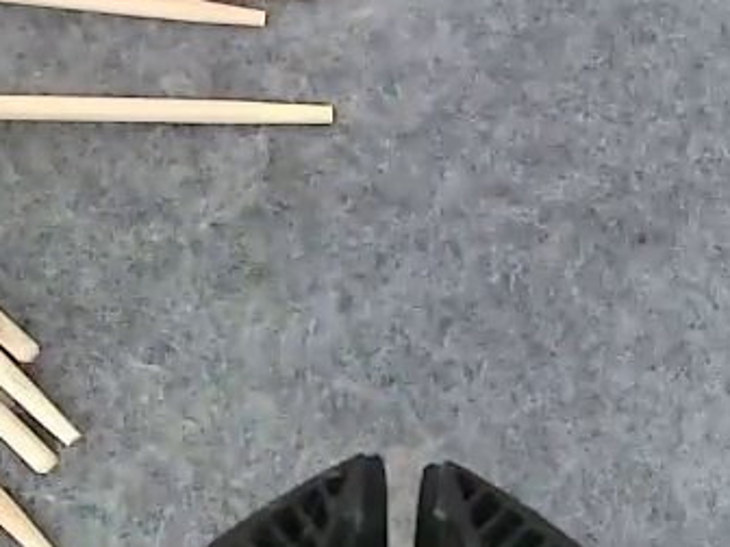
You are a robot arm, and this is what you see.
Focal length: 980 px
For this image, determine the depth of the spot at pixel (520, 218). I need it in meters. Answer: 0.251 meters
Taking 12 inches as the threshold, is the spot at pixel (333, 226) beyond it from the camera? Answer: Nope
